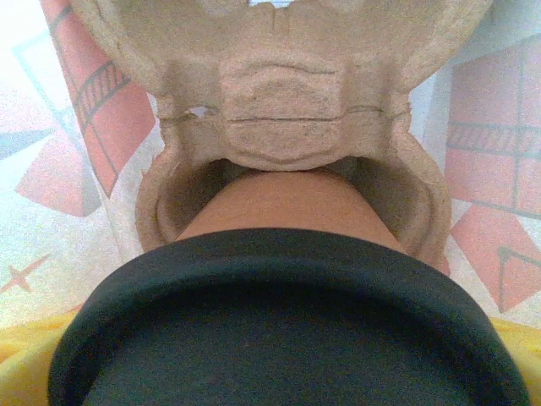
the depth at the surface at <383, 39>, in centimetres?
It's about 11 cm away.
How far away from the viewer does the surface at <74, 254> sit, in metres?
That's 0.18 m.
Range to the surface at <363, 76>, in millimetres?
Depth: 113 mm.
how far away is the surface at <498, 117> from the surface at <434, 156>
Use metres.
Straight line: 0.03 m.
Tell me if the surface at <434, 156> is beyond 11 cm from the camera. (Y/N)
Y
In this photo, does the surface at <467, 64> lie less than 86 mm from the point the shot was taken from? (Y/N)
N
